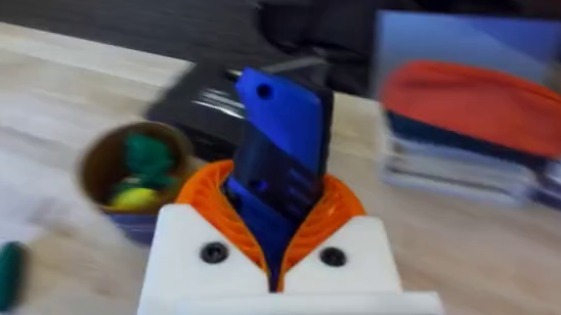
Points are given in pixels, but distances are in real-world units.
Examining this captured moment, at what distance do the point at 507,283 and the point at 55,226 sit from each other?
578mm

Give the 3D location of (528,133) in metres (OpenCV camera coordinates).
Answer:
(0.301, -0.029, 0.463)

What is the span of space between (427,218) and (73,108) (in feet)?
1.999

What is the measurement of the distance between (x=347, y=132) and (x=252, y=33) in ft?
7.032

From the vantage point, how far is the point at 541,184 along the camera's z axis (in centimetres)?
49.9

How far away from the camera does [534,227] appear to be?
0.497m

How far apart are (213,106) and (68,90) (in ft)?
1.078

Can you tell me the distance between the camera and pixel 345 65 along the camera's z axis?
149.9 centimetres

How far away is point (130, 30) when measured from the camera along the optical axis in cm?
263.0

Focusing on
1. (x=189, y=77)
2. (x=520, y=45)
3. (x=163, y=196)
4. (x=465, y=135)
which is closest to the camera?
(x=163, y=196)

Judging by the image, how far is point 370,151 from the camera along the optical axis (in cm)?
58.4

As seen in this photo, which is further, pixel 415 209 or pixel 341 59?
pixel 341 59

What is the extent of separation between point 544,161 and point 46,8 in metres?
3.399

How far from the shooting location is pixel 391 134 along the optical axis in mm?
530

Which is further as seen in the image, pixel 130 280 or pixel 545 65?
pixel 545 65

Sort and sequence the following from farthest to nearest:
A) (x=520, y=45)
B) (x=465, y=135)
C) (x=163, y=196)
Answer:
(x=520, y=45) > (x=465, y=135) > (x=163, y=196)

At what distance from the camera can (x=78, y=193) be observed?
0.538 metres

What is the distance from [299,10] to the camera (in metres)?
1.444

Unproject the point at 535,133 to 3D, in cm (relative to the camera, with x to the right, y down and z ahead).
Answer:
(30.8, -2.9, 46.1)

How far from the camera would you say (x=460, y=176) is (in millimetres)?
511

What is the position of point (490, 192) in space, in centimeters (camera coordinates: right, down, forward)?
(28.2, 4.7, 51.2)

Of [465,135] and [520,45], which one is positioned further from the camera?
[520,45]

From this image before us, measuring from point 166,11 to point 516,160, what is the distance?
110.47 inches
